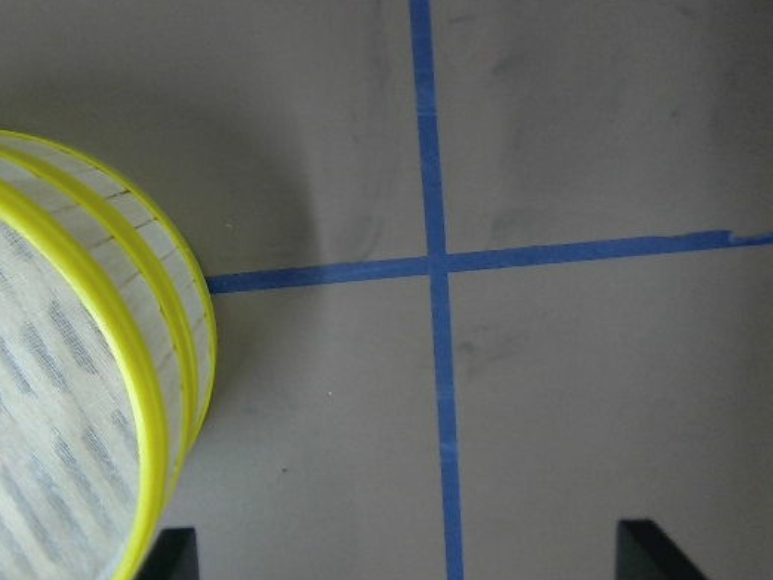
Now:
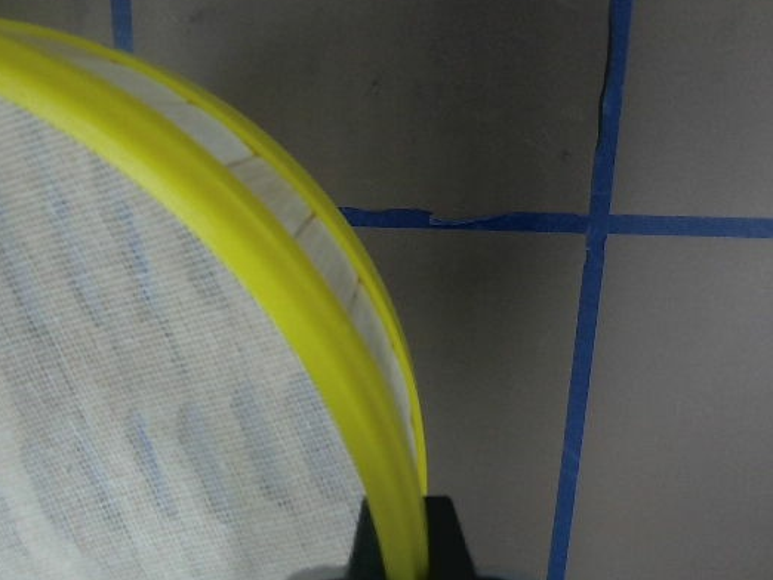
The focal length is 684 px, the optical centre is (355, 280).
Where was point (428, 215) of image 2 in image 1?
[728, 234]
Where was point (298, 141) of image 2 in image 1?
[600, 177]
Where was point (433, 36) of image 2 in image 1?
[729, 63]
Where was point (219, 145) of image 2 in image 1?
moved
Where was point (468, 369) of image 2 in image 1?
[768, 379]
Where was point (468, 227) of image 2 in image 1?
[766, 241]
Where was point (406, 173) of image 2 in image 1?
[706, 196]
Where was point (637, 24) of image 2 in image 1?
out of view
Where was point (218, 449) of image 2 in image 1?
out of view
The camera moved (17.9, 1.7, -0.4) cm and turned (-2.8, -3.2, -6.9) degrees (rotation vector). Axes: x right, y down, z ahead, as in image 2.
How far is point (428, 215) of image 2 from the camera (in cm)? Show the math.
Match in image 1: (728, 234)
Lens distortion: small
Without the rotation = (728, 234) rotated by (2.8, 3.2, 6.9) degrees = (785, 248)
Disparity in x = 785 - 428 = 357 px
Pixels from centre = 785 - 355 = 430 px
Depth = (focal length * move right - pixels from centre * move ahead) / disparity = (684 * 17.9 - 430 * (-0.4)) / 357 = (12243.6 - (-172)) / 357 = 12415.6 / 357 = 34.8 cm
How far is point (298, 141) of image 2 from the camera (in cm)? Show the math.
Match in image 1: (600, 177)
Lens distortion: small
Without the rotation = (600, 177) rotated by (2.8, 3.2, 6.9) degrees = (659, 173)
Disparity in x = 659 - 298 = 361 px
Pixels from centre = 659 - 355 = 304 px
Depth = (focal length * move right - pixels from centre * move ahead) / disparity = (684 * 17.9 - 304 * (-0.4)) / 361 = (12243.6 - (-121.6)) / 361 = 12365.2 / 361 = 34.3 cm
